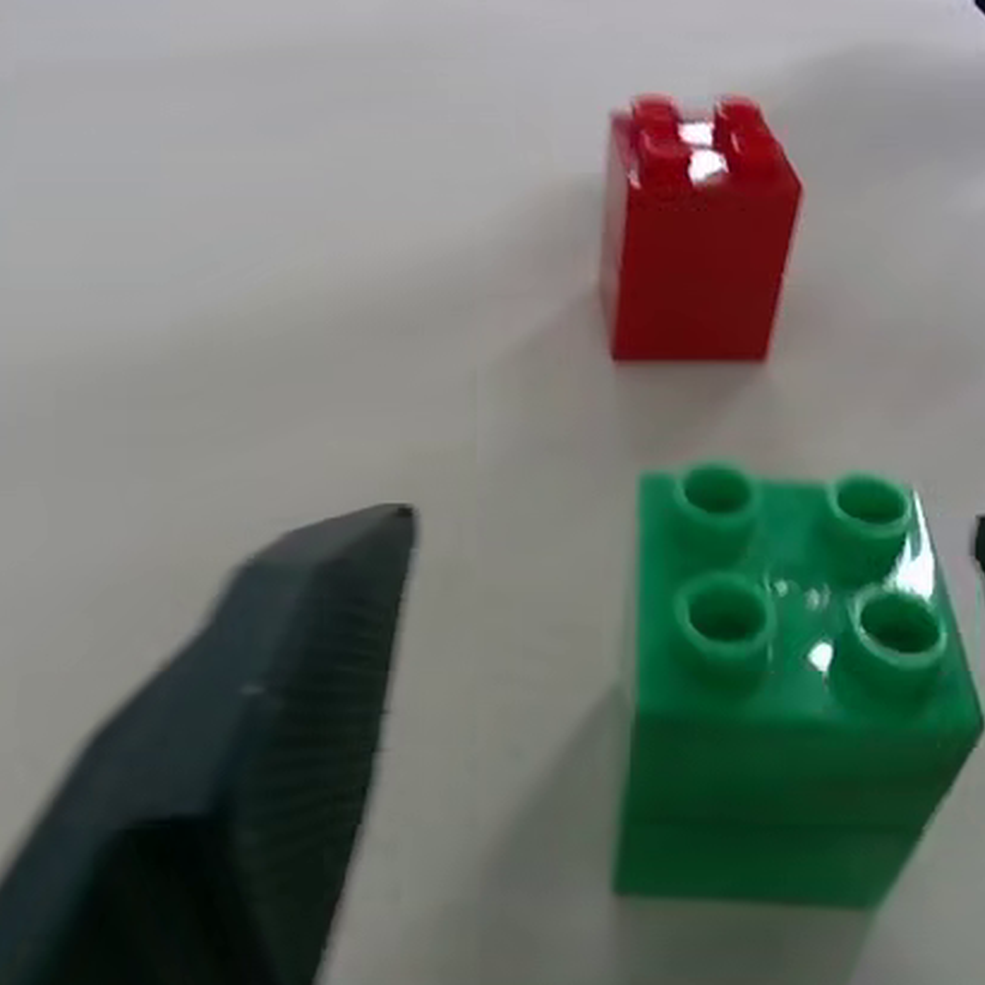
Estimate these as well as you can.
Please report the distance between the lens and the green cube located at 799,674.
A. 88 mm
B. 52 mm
A. 88 mm

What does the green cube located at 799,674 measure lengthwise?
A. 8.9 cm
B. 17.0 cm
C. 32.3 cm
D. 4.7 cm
D. 4.7 cm

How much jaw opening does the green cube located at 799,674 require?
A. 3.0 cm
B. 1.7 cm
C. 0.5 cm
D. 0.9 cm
A. 3.0 cm

